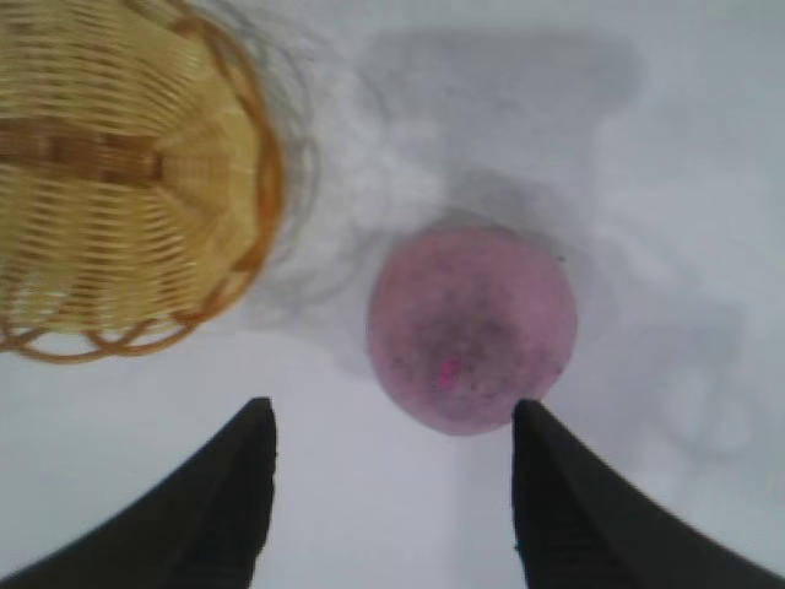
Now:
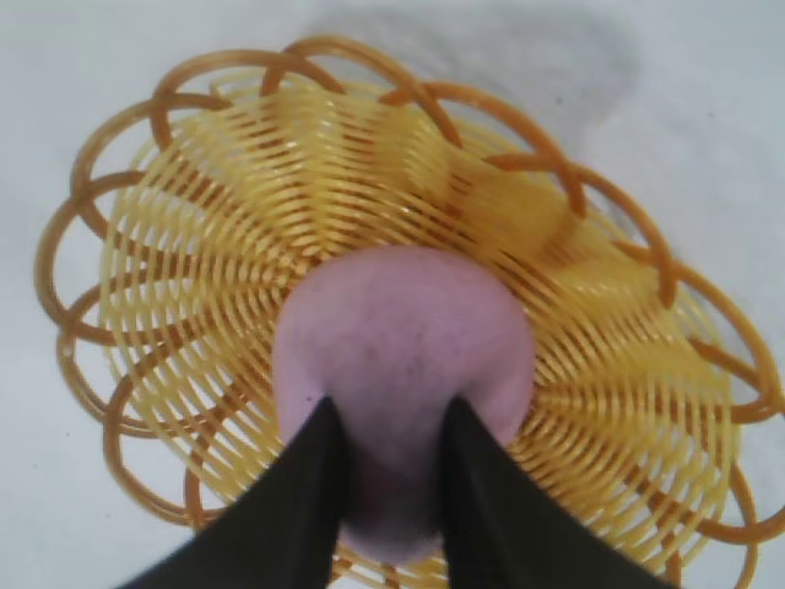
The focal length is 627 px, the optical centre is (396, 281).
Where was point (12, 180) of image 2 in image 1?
out of view
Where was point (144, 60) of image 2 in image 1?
out of view
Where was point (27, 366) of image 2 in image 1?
out of view
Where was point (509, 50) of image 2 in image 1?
out of view
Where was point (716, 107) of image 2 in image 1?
out of view
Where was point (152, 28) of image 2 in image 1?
out of view
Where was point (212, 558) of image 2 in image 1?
on the gripper
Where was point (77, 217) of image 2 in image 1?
out of view
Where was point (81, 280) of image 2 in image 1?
out of view
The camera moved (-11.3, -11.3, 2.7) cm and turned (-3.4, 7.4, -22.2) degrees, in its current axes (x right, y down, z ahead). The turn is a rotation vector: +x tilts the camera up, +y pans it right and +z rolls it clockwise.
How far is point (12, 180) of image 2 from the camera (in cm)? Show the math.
Match in image 1: out of view, so can't triangulate
Depth by eye ≈ 19.9 cm
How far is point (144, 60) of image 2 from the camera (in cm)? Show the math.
Match in image 1: out of view, so can't triangulate
Depth by eye ≈ 18.6 cm
